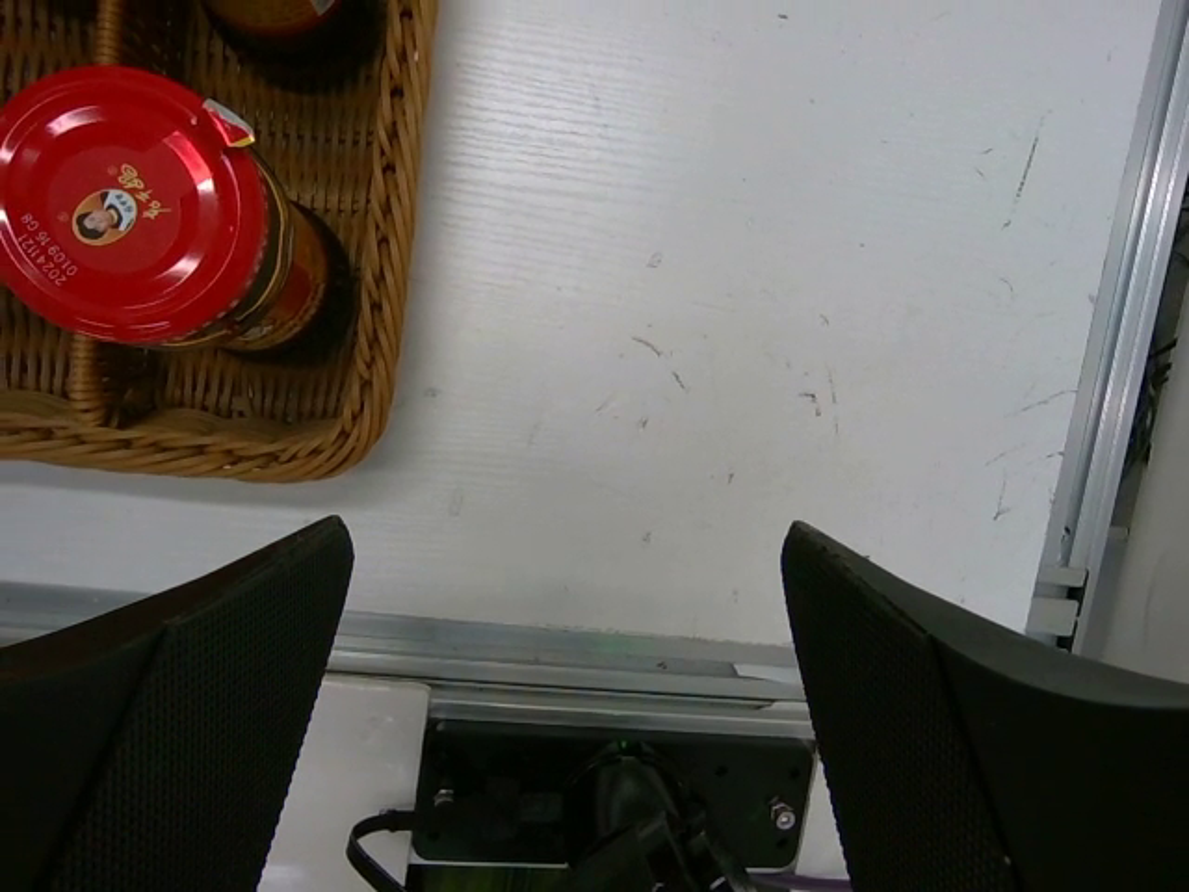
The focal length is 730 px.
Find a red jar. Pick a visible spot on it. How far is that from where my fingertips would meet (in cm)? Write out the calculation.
Where the fingertips would meet: at (564, 538), depth ≈ 14.9 cm
Red jar: at (151, 233), depth ≈ 17.4 cm
Forward = object depth - fingertip depth = 17.4 - 14.9 = 2.5 cm
Right of the fingertips ≈ -10.1 cm
Down from the fingertips ≈ -7.1 cm
Total distance = √(forward² + right² + down²) = √(2.5² + (-10.1)² + (-7.1)²) = 12.6 cm
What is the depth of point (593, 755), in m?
0.356
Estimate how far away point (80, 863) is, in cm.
7.5
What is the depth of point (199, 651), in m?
0.093
